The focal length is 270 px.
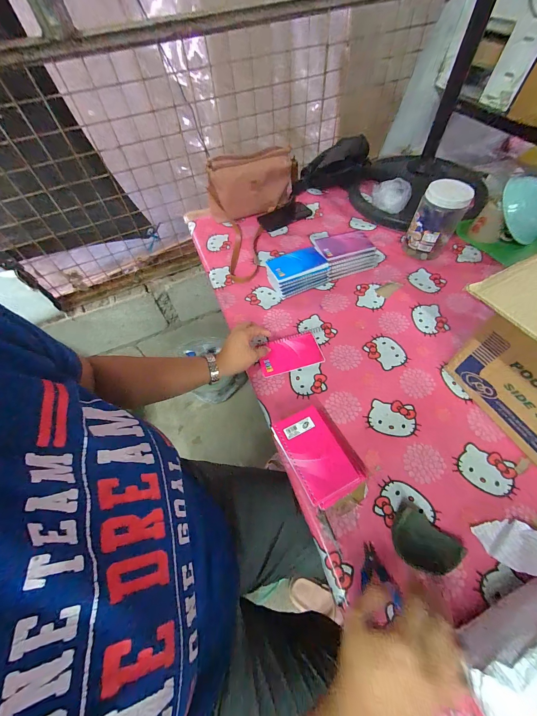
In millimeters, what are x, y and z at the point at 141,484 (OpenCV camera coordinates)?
(-109, 109, 232)

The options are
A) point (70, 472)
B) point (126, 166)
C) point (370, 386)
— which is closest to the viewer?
point (70, 472)

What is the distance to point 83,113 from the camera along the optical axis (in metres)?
0.638

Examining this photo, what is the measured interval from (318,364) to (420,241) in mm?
427

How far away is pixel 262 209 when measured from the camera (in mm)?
844

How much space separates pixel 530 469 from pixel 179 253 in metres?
1.111

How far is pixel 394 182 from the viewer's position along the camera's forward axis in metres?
0.765

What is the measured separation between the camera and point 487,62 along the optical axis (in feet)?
2.514

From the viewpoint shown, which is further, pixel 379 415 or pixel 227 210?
pixel 227 210

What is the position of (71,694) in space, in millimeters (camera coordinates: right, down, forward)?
(-106, 181, 145)

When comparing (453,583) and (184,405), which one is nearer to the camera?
(453,583)

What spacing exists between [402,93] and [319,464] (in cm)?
123.0

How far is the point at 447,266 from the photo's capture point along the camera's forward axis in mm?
693

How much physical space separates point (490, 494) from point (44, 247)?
3.973 ft

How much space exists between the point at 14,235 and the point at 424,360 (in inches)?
43.05

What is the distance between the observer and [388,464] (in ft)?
1.495

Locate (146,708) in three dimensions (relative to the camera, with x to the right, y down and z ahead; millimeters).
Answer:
(-74, 212, 164)

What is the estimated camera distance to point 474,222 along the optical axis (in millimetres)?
713

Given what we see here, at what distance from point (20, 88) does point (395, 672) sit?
3.608 ft

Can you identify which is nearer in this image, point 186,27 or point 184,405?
point 186,27

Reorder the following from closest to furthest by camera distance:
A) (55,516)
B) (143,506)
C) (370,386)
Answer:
(55,516), (143,506), (370,386)

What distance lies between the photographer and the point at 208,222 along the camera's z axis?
0.855 metres

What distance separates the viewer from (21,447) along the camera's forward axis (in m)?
0.180
